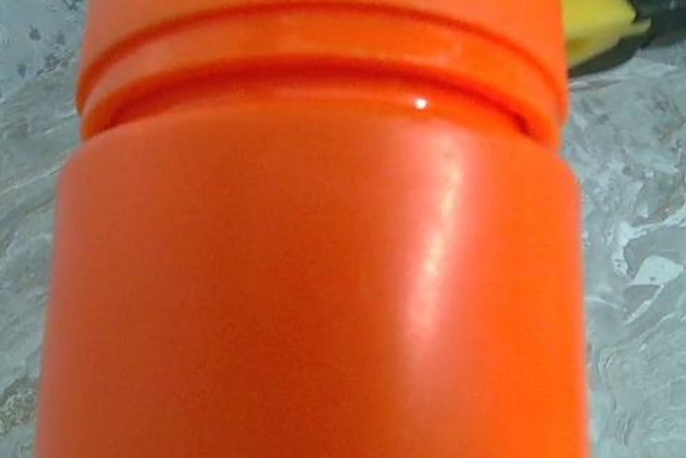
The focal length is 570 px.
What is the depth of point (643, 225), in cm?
36.9
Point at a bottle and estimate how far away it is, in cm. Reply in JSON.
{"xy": [308, 362], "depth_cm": 4.6}
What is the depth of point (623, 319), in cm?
32.9
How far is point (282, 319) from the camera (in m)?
0.05
